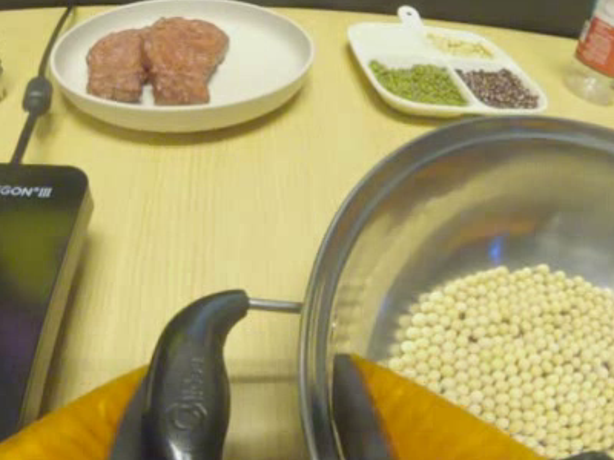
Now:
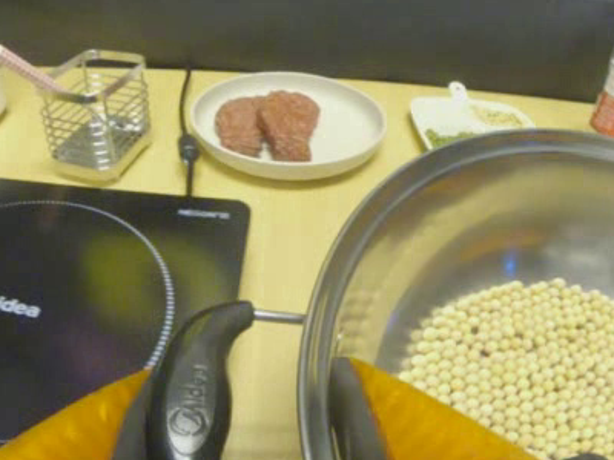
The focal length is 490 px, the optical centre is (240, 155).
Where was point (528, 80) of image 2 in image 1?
[495, 6]
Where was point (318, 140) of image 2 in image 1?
[222, 77]
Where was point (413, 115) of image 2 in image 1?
[352, 44]
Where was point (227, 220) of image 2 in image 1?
[49, 196]
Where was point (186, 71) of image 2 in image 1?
[68, 6]
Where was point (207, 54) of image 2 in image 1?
out of view
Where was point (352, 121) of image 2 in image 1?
[269, 52]
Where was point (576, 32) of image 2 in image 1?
out of view
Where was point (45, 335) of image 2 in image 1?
out of view
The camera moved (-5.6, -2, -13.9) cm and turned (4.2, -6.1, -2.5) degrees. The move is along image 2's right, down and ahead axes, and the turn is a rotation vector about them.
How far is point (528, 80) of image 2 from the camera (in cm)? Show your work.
In image 1: (495, 6)
Lens distortion: too large to triangulate
Depth ≈ 64.4 cm
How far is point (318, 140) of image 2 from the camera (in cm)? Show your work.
In image 1: (222, 77)
Lens distortion: too large to triangulate
Depth ≈ 55.6 cm
